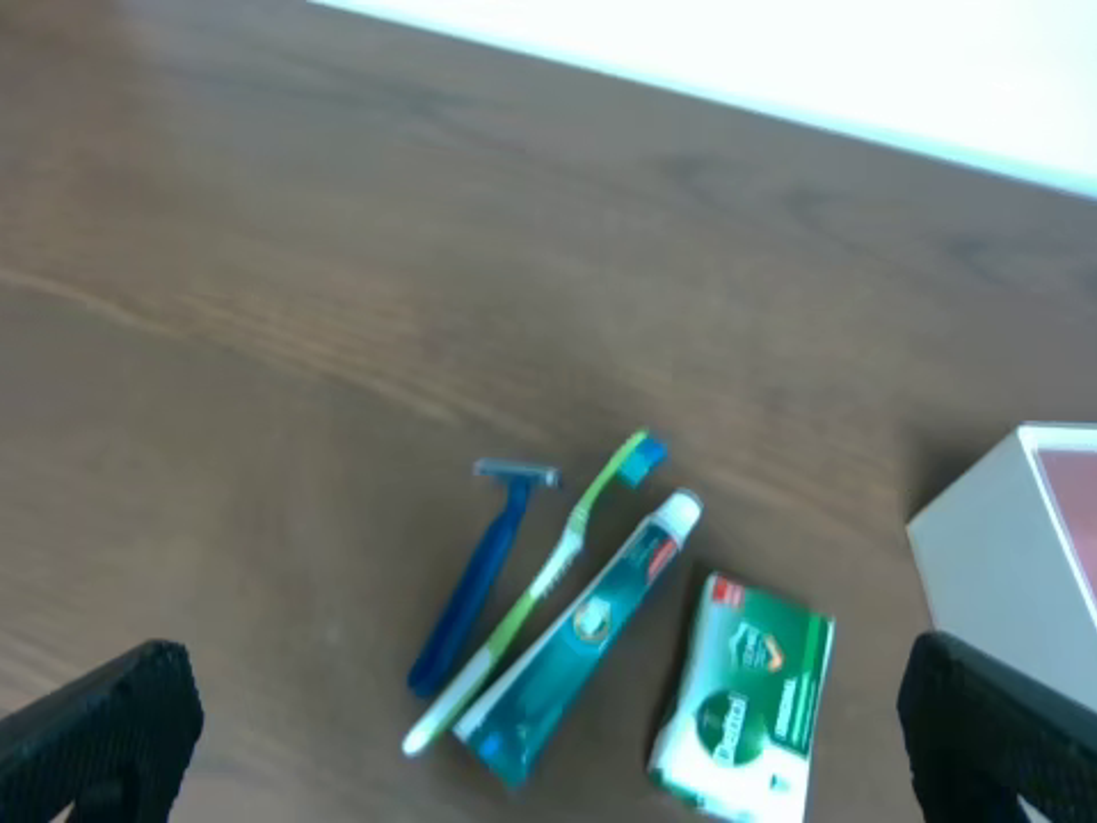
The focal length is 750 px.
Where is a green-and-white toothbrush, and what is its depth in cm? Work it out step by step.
Location: (641, 456)
Opposite edges: (405, 753), (652, 439)
Apparent size = √((652 − 405)² + (753 − 439)²) = 400 px
Real size ≈ 18.4 cm
Depth = focal length × real size / apparent size = 750 × 18.4 / 400 = 34.5 cm
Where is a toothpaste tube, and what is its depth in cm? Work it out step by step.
Location: (508, 723)
Opposite edges: (485, 760), (650, 516)
Apparent size = √((650 − 485)² + (760 − 516)²) = 295 px
Real size ≈ 12.6 cm
Depth = focal length × real size / apparent size = 750 × 12.6 / 295 = 32.0 cm
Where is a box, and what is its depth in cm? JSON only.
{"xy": [1066, 595], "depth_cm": 26.2}
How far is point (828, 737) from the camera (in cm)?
31.3
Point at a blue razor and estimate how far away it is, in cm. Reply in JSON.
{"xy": [522, 476], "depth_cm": 36.6}
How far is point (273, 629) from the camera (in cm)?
31.8
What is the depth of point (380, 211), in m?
0.466
